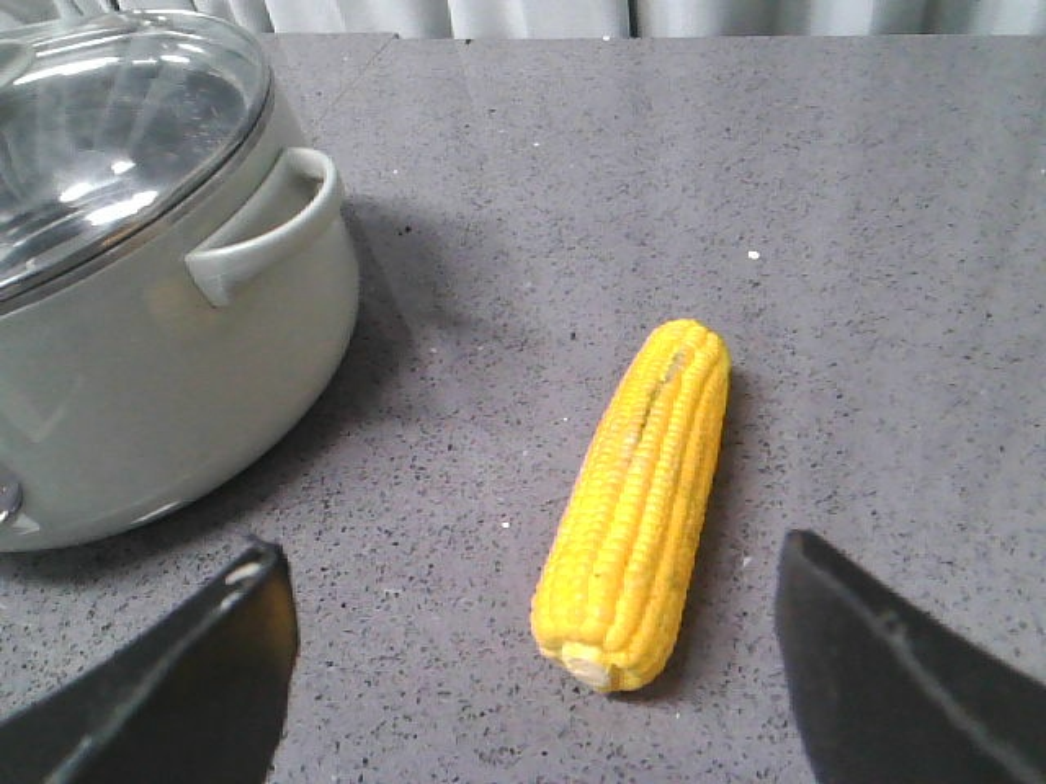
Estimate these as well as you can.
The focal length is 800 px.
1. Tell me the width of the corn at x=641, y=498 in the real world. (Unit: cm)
4.8 cm
